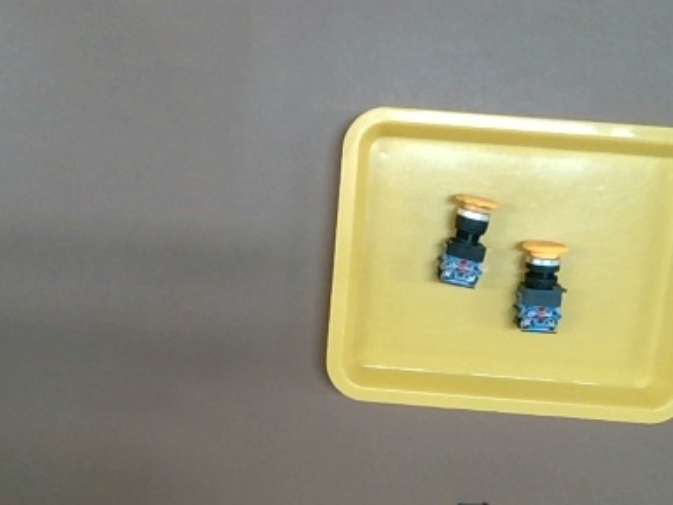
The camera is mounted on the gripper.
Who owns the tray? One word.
Unknown
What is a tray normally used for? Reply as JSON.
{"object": "tray", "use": "holding or carrying items"}
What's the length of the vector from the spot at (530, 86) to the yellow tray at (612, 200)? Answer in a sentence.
They're about 12.8 cm apart.
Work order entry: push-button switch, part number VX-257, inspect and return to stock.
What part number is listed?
The listed part number is VX-257.
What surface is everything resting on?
A plain grayish-brown surface
